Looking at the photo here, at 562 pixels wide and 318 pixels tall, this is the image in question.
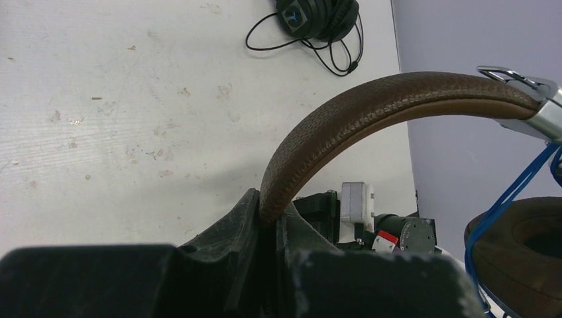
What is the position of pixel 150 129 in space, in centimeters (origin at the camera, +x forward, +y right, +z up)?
(43.5, -19.7, 5.0)

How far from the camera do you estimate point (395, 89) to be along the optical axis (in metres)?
0.094

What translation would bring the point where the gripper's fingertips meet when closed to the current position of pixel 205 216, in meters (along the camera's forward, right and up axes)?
(0.328, -0.118, -0.073)

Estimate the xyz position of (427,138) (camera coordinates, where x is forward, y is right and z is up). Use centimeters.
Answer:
(79.0, 41.1, 6.6)

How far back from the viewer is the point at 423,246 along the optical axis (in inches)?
12.85

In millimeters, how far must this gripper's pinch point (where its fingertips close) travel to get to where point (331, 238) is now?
205

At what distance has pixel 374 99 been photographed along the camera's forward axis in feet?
0.306

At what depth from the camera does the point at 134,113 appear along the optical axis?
42.3cm

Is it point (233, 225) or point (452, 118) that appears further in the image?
point (452, 118)

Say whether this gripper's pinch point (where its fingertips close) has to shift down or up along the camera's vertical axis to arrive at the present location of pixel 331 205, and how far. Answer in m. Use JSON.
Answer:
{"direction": "down", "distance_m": 0.033}

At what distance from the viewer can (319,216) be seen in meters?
0.344

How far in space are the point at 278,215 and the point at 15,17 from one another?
0.459m

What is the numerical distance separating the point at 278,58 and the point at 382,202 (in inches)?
16.90

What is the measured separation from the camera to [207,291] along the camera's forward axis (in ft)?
0.166

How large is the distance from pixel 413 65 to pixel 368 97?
816 millimetres

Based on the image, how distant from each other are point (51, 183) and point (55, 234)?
0.219 feet

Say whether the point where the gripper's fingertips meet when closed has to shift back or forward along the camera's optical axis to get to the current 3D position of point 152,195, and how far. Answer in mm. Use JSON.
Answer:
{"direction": "forward", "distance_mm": 285}

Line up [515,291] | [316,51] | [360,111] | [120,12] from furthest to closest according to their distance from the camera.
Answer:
[316,51]
[120,12]
[515,291]
[360,111]

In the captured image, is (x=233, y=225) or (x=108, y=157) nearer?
(x=233, y=225)

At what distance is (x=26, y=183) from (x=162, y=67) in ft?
0.782

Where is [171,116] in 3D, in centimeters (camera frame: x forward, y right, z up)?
(45.2, -17.1, 7.2)

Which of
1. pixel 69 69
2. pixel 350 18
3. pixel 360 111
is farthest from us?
pixel 350 18

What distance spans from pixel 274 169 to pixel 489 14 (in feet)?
2.563

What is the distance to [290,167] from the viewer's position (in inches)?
3.81

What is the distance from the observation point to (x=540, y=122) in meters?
0.098

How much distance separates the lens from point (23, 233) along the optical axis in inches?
13.90

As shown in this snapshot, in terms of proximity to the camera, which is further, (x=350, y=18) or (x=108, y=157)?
(x=350, y=18)
